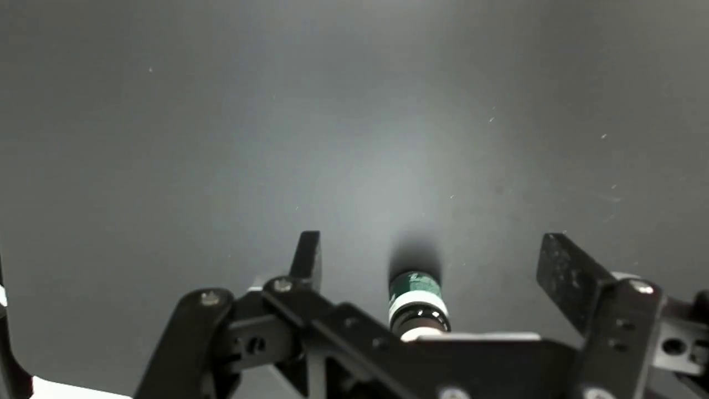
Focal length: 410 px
**So which is further, the spot at pixel x=19, y=303 or the spot at pixel x=631, y=374? Reply in plain English.**
Comparing the spot at pixel x=631, y=374 and the spot at pixel x=19, y=303, the more distant object is the spot at pixel x=19, y=303.

**How far off is the bottle from whoever took this picture in inches? Reply in plain English.**
Relative to the camera, the bottle sits at a depth of 17.2 in.

